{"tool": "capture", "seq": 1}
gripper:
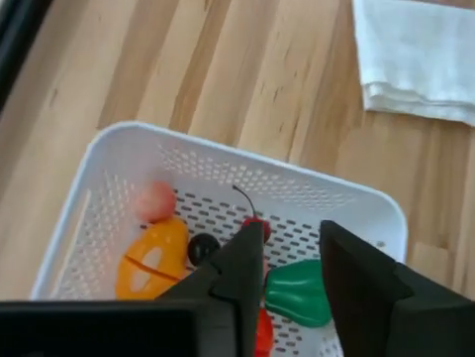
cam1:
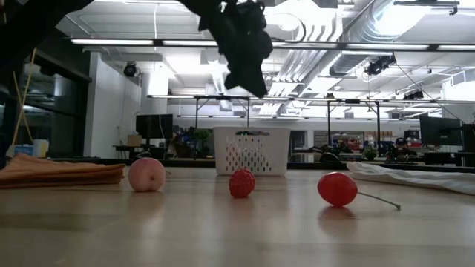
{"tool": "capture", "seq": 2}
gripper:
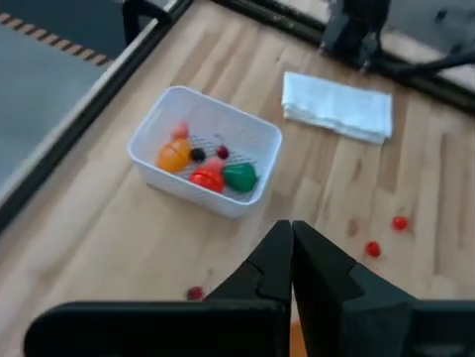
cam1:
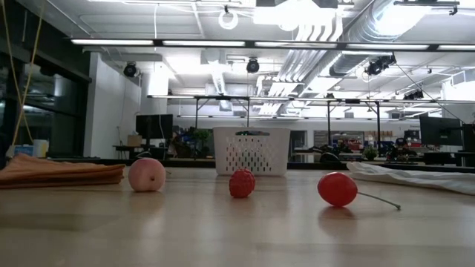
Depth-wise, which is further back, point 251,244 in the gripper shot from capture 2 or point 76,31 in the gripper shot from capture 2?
point 76,31 in the gripper shot from capture 2
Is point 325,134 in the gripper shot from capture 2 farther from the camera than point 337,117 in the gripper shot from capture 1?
yep
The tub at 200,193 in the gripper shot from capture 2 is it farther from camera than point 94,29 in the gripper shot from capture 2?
nope
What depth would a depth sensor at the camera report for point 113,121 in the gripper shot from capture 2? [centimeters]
56.5 centimetres
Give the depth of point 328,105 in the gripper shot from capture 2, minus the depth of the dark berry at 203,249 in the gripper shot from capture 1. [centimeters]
40.0 centimetres
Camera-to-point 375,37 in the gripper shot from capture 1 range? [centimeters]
29.3 centimetres
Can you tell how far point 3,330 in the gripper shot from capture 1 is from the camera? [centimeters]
3.6 centimetres
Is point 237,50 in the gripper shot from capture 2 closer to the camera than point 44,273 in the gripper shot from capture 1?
nope
